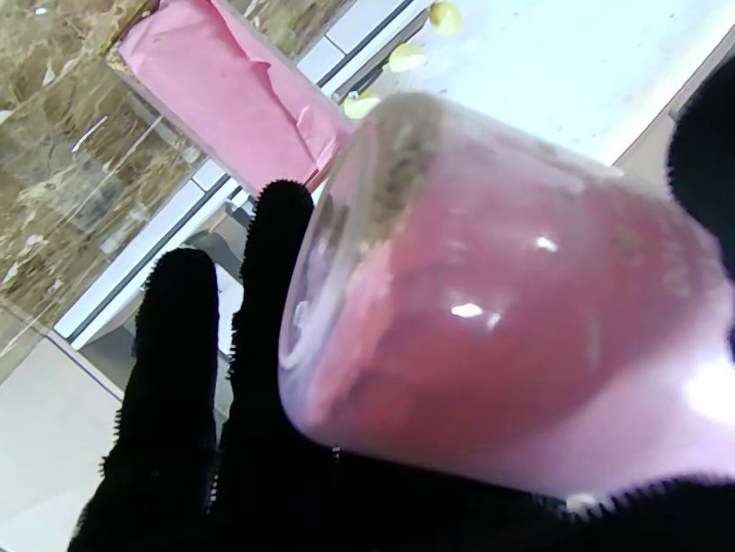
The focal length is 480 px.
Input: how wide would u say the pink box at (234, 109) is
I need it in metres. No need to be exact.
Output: The pink box at (234, 109) has a width of 0.05m.
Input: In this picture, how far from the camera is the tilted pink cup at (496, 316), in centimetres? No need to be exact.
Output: The distance between the lens and the tilted pink cup at (496, 316) is 7cm.
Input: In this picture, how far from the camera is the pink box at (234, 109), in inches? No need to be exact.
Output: The pink box at (234, 109) appears at a camera distance of 8in.
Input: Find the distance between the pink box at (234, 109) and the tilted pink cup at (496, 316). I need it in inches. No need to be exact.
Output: Between the pink box at (234, 109) and the tilted pink cup at (496, 316), the distance is 7in.
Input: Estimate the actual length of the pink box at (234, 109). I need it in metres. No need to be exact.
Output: End to end, the pink box at (234, 109) spans about 0.10m.
